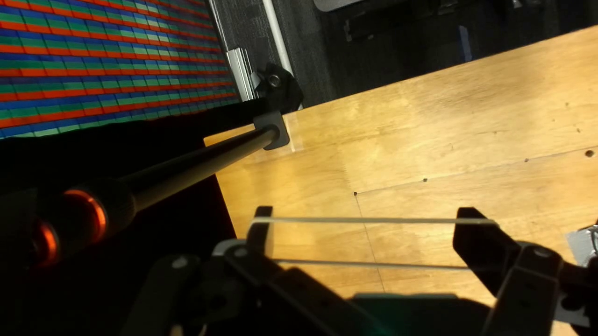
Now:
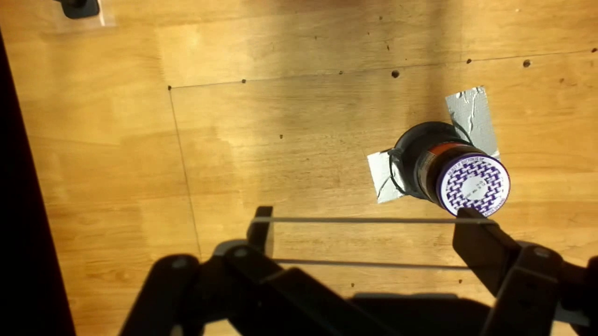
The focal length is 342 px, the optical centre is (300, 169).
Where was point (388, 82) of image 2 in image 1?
[582, 163]
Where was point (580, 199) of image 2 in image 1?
out of view
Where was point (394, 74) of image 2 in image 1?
[588, 154]
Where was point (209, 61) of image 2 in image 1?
[389, 167]
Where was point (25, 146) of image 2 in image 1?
hidden
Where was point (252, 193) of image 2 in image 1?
[444, 276]
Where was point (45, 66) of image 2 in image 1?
[247, 188]
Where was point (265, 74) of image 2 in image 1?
[446, 171]
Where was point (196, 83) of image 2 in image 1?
[380, 187]
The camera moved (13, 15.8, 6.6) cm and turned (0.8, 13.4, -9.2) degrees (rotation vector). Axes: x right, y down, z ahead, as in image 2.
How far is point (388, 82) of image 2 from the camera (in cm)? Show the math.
Match in image 1: (582, 163)
Lens distortion: small
With the camera's turn undone = (582, 163) rotated by (-0.8, -13.4, 9.2) degrees = (465, 201)
Parallax in y = 201 − 82 = 119 px
Pixels from centre = 201 − 169 = 32 px
Depth = (focal length × move down − pixels from centre × move ahead) / parallax = (342 × 15.8 − 32 × 6.6) / 119 = (5403.6 − 211.2) / 119 = 5192.4 / 119 = 43.6 cm
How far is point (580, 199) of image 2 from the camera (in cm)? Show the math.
Match in image 1: out of view, so can't triangulate
Estimated depth ≈ 45.1 cm
